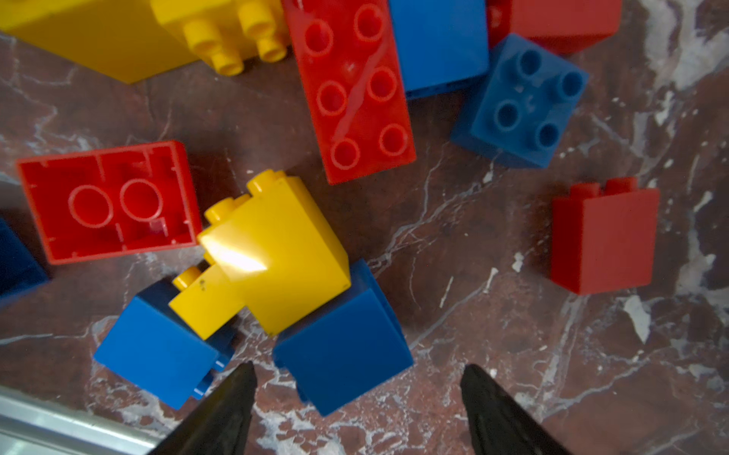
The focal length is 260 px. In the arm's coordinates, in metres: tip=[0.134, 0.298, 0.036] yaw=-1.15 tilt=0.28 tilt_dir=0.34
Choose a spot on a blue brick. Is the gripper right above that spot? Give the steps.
Blue brick: at (343, 338)
Going straight down, the gripper lands at: (353, 374)
Error right in the picture ≈ -0.004 m
Error up in the picture ≈ 0.016 m
Picture right, in the arm's axes = (cos(yaw), sin(yaw)) = (cos(-1.15), sin(-1.15)) = (0.408, -0.913)
Picture up, in the arm's axes = (-sin(yaw), cos(yaw)) = (0.913, 0.408)
Move = error right × picture right + error up × picture up = -0.004 × (0.408, -0.913) + 0.016 × (0.913, 0.408) = (0.013, 0.010) m
New position = tip + move = (0.134, 0.298) + (0.013, 0.010) = (0.147, 0.308) m
Distance to move = √(0.013² + 0.010²) = 0.016 m
Lined up (within 0.02 m)? 0.016 < 0.02, so yes
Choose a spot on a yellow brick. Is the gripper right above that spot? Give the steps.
Yellow brick: at (276, 243)
Going straight down, the gripper lands at: (353, 374)
Error right in the picture ≈ -0.024 m
Error up in the picture ≈ 0.048 m
Picture right, in the arm's axes = (cos(yaw), sin(yaw)) = (cos(-1.15), sin(-1.15)) = (0.408, -0.913)
Picture up, in the arm's axes = (-sin(yaw), cos(yaw)) = (0.913, 0.408)
Move = error right × picture right + error up × picture up = -0.024 × (0.408, -0.913) + 0.048 × (0.913, 0.408) = (0.034, 0.041) m
New position = tip + move = (0.134, 0.298) + (0.034, 0.041) = (0.168, 0.339) m
Distance to move = √(0.034² + 0.041²) = 0.053 m
Lined up (within 0.02 m)? 0.053 ≥ 0.02, so no
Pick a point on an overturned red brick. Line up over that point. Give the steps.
Overturned red brick: at (106, 201)
Going straight down, the gripper lands at: (353, 374)
Error right in the picture ≈ -0.083 m
Error up in the picture ≈ 0.060 m
Picture right, in the arm's axes = (cos(yaw), sin(yaw)) = (cos(-1.15), sin(-1.15)) = (0.408, -0.913)
Picture up, in the arm's axes = (-sin(yaw), cos(yaw)) = (0.913, 0.408)
Move = error right × picture right + error up × picture up = -0.083 × (0.408, -0.913) + 0.060 × (0.913, 0.408) = (0.021, 0.100) m
New position = tip + move = (0.134, 0.298) + (0.021, 0.100) = (0.155, 0.398) m
Distance to move = √(0.021² + 0.100²) = 0.102 m
Lined up before moving (within 0.02 m)? 0.102 ≥ 0.02, so no
